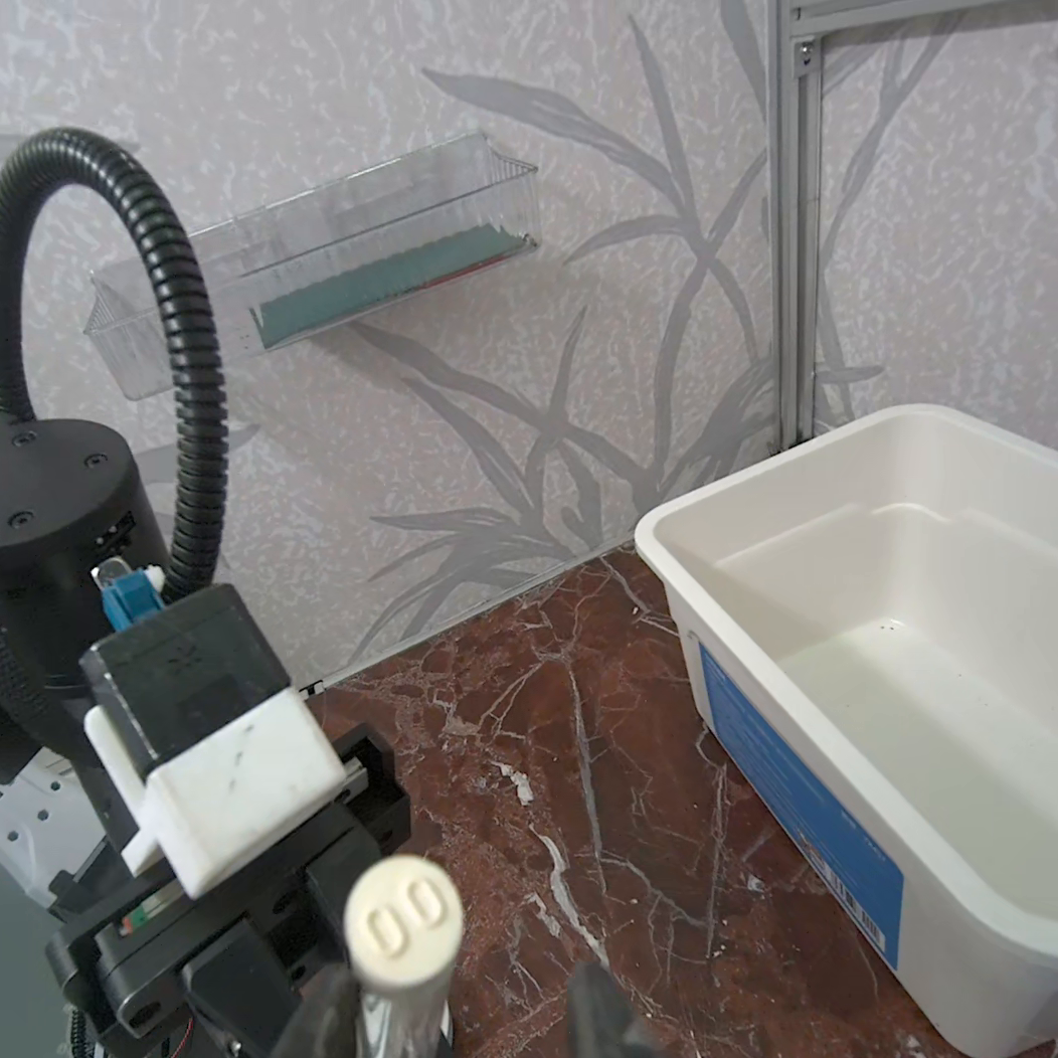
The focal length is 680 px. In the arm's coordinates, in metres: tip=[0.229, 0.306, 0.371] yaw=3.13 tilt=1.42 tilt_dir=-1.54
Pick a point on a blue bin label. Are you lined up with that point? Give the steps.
Blue bin label: pixel (804, 822)
Going straight down, the gripper lands: below the image
Offset right in the image ≈ 0.139 m
Offset up in the image ≈ 0.211 m
Image right, in the arm's axes = (cos(yaw), sin(yaw)) = (cos(3.13), sin(3.13)) = (-1.000, 0.012)
Image up, in the arm's axes = (-sin(yaw), cos(yaw)) = (-0.012, -1.000)
Move = offset right × image right + offset up × image up = 0.139 × (-1.000, 0.012) + 0.211 × (-0.012, -1.000) = (-0.142, -0.209) m
Target = tip + move = (0.229, 0.306) + (-0.142, -0.209) = (0.087, 0.097) m
Length of the move = √((-0.142)² + (-0.209)²) = 0.253 m
Lined up (within 0.02 m)? 0.253 ≥ 0.02, so no
